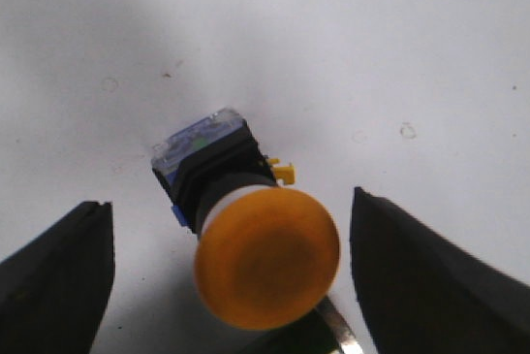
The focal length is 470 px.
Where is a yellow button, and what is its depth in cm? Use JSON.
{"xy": [266, 257], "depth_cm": 11.6}
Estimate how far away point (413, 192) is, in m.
0.219
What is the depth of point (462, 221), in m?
0.232
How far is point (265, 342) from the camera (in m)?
0.147
